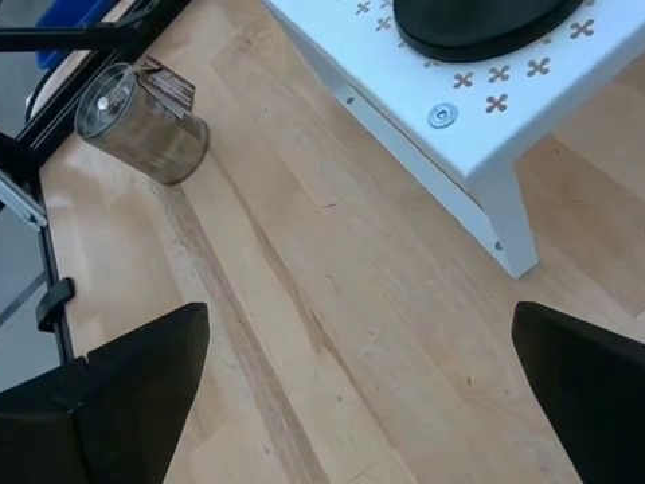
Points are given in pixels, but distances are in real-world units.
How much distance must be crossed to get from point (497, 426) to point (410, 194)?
0.151 m

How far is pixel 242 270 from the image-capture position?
348 millimetres

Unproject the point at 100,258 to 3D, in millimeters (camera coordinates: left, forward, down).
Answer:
(232, 448, 18)

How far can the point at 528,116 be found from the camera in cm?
13.2

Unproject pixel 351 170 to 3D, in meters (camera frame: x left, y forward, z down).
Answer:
(-0.022, 0.329, -0.054)

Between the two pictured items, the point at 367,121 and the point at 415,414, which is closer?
the point at 415,414

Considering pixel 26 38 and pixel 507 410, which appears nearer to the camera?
pixel 507 410

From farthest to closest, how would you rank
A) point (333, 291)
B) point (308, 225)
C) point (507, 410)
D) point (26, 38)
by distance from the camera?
point (26, 38)
point (308, 225)
point (333, 291)
point (507, 410)

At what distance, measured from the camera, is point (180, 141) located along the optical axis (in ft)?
1.297

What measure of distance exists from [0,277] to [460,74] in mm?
2673

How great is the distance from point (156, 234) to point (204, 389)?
16.4 cm

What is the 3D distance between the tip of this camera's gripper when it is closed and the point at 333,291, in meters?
0.193

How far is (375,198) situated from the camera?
31.1 cm

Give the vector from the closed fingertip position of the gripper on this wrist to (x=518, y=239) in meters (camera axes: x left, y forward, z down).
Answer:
(-0.081, 0.092, -0.020)

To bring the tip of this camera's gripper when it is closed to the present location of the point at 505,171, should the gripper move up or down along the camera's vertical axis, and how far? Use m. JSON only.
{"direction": "up", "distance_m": 0.043}

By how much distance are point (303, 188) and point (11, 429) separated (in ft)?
1.005

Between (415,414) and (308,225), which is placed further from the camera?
(308,225)

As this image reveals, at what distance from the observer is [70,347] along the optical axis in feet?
1.384

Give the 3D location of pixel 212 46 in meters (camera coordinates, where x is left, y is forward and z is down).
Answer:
(0.121, 0.478, -0.216)

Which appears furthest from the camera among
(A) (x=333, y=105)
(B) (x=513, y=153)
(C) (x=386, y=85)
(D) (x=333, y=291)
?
(A) (x=333, y=105)

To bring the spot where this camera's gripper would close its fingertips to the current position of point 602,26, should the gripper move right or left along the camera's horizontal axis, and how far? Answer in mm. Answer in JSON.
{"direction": "right", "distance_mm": 74}

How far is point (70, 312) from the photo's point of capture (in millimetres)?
442

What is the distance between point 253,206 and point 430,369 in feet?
0.642

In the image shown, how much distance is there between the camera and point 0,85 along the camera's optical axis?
286.9 cm

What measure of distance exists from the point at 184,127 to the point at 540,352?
0.369m

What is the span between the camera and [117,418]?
0.223 ft

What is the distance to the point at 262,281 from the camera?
0.335m
